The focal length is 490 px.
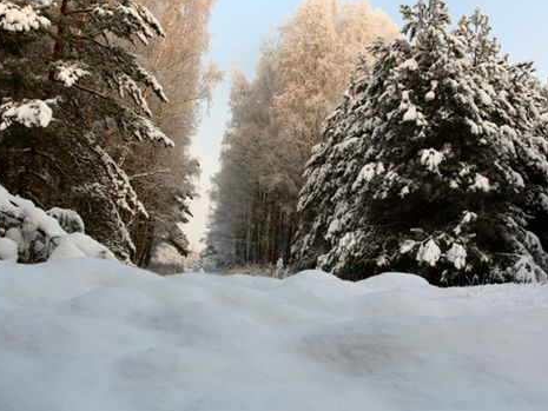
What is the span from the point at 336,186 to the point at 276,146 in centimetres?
734

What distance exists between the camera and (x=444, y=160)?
902 cm

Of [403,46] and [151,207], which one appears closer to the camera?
[403,46]

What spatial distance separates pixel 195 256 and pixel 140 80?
90.6 feet

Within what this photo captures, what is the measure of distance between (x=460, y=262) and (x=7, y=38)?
24.7 feet

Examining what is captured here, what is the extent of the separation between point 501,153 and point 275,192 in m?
12.2

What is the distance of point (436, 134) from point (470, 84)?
1.22 meters

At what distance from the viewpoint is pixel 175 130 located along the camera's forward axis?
15329 millimetres

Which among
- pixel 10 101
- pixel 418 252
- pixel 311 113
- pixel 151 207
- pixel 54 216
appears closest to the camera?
pixel 54 216

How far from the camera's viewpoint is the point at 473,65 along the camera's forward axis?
36.9ft

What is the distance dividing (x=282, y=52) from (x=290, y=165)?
5351mm

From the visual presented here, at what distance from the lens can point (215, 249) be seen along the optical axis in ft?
105

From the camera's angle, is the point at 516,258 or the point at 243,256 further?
the point at 243,256

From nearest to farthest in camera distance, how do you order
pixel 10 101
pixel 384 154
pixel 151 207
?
pixel 10 101
pixel 384 154
pixel 151 207

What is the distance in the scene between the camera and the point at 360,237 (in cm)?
937

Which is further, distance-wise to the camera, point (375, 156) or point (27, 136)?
point (375, 156)

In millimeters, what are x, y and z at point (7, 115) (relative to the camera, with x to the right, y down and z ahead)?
(-3143, -1058, 6003)

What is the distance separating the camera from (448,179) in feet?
28.7

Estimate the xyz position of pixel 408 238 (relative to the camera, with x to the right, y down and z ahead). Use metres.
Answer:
(2.47, 0.61, 8.88)

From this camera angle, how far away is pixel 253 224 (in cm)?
2568

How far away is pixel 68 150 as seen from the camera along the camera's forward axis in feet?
22.9

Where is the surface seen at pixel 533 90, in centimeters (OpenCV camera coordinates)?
(827, -368, 1523)

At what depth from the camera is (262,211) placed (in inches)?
916
